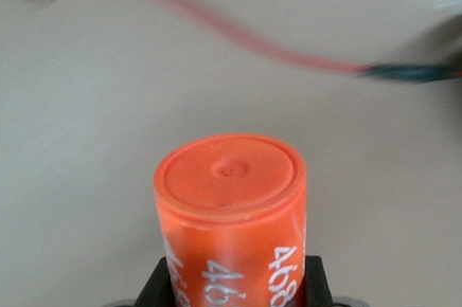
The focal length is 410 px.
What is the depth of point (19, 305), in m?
0.36
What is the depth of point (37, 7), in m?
0.29
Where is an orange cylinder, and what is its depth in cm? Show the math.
Pixel: (229, 190)
Endpoints: (165, 253), (304, 253)
Size in pixels = 304 - 165 = 139 px
Actual size ~ 4.2 cm
Distance = focal length * actual size / size in pixels = 410 * 4.2 / 139 = 12.4 cm
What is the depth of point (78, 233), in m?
0.34
